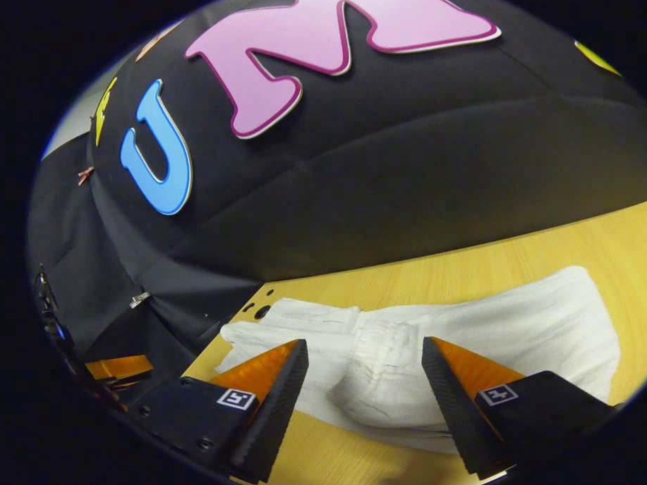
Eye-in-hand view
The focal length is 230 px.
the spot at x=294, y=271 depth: 508 mm
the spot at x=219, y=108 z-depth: 242 mm
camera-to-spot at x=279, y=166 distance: 297 mm
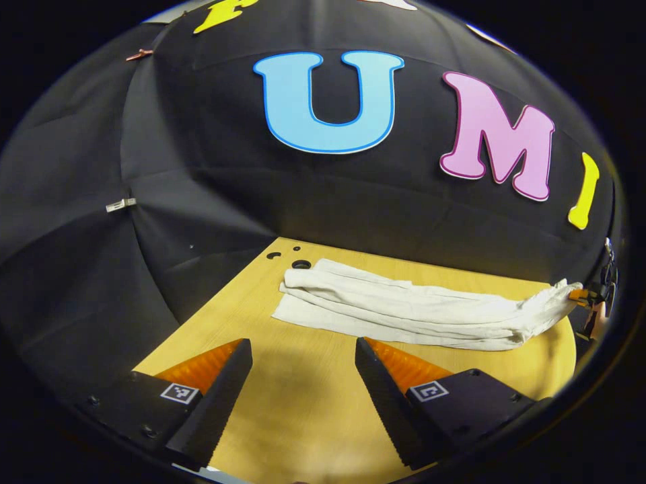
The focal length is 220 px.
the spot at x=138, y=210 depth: 452 mm
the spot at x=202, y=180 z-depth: 544 mm
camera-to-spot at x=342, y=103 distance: 340 mm
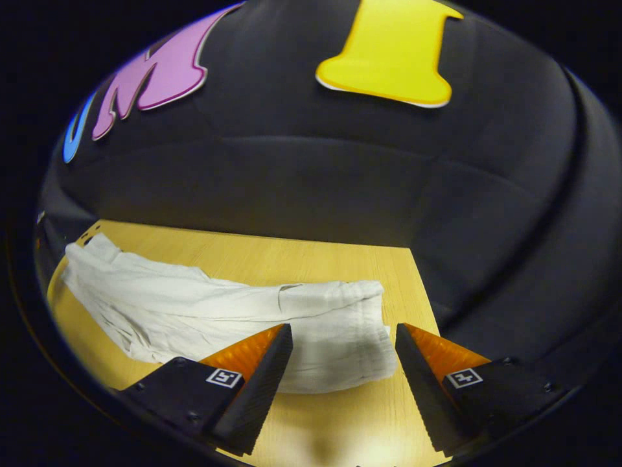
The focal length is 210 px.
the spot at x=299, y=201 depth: 274 mm
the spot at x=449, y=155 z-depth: 195 mm
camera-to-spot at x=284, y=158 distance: 225 mm
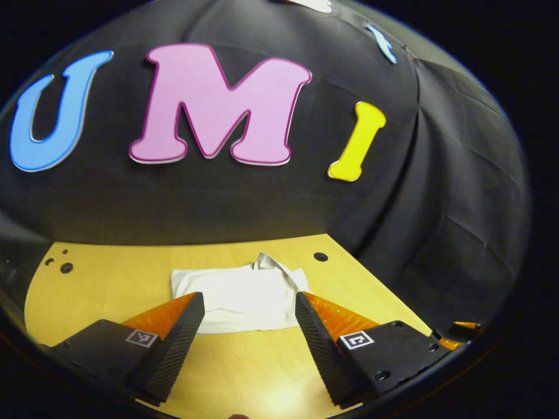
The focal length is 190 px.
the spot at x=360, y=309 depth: 425 mm
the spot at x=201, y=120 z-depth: 298 mm
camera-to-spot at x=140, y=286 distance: 339 mm
